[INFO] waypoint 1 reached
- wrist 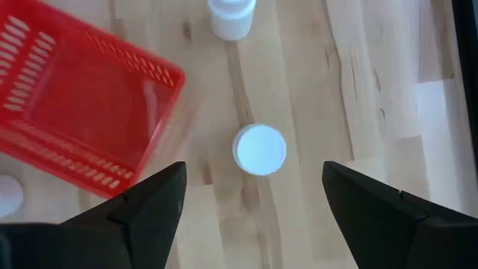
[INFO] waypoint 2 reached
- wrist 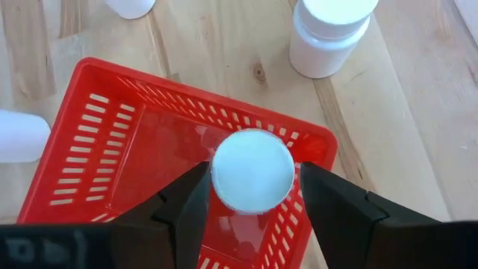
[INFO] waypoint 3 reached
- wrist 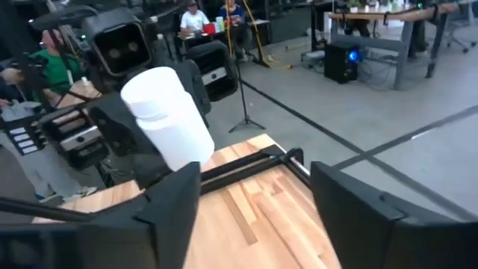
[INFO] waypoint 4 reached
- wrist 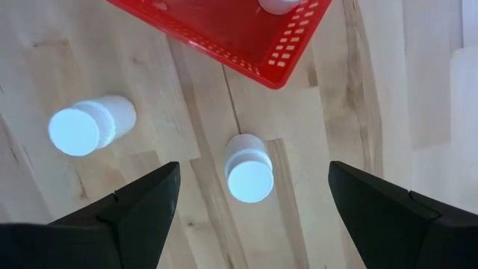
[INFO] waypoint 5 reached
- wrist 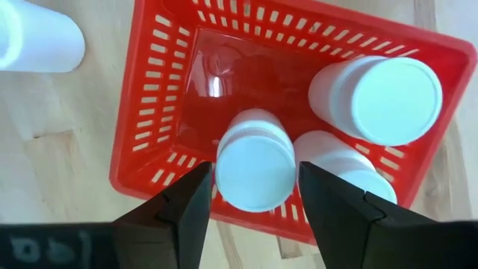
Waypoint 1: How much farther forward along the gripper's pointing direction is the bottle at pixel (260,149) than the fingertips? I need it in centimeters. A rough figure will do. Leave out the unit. 6
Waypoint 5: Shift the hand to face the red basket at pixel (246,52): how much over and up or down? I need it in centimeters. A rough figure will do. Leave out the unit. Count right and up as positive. (0, 5)
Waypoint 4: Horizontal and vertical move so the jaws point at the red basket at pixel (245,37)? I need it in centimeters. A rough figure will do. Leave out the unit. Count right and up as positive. (0, 6)
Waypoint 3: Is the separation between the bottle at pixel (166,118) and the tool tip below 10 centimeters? Yes
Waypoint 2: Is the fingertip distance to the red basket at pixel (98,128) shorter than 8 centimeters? No
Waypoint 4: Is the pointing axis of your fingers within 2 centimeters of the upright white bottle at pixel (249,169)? No
